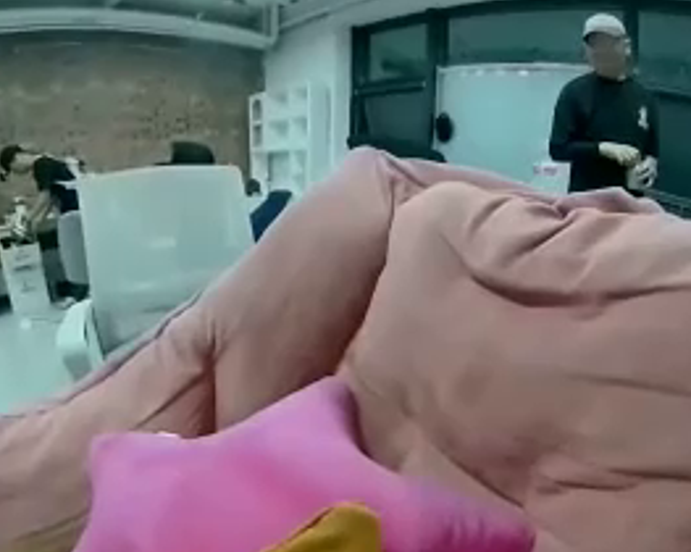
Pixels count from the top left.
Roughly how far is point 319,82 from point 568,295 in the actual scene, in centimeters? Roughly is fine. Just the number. 447
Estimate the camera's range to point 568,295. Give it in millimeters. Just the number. 256
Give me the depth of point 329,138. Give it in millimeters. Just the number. 4292
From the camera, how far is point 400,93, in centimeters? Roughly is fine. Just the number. 403
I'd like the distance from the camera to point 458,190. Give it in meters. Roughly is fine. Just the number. 0.40
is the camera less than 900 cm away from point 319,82 yes
